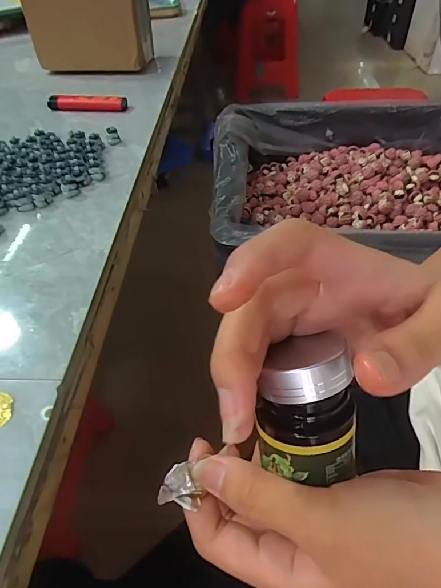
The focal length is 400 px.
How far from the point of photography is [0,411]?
0.550 ft

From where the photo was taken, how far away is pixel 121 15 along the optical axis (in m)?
0.420

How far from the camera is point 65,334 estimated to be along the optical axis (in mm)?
196

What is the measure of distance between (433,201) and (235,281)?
2.131 feet

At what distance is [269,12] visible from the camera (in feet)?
7.621

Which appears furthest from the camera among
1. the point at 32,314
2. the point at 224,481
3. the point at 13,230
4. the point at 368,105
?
the point at 368,105

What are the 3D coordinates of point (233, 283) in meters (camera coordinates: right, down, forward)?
(0.004, -0.003, 0.118)

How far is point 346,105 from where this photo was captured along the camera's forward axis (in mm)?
718

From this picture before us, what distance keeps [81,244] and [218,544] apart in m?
0.180

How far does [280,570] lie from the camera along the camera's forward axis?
6.23 inches

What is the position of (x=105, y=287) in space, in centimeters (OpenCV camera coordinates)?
(-6.8, -0.4, 23.4)

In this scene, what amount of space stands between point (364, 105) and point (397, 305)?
688 mm

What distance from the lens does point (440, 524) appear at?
139 mm

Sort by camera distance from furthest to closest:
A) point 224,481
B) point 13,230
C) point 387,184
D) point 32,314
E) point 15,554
point 387,184, point 13,230, point 32,314, point 224,481, point 15,554

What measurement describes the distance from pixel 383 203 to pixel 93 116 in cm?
42.5

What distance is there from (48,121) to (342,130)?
538mm

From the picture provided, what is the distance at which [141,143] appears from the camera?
34.4 cm

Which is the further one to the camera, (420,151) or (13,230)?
(420,151)

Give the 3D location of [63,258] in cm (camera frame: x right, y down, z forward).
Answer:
(-9.5, -2.1, 23.8)

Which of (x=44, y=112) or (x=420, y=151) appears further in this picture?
(x=420, y=151)

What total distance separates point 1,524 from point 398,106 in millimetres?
808

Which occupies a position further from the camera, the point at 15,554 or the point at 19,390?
the point at 19,390

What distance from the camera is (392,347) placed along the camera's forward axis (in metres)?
0.134
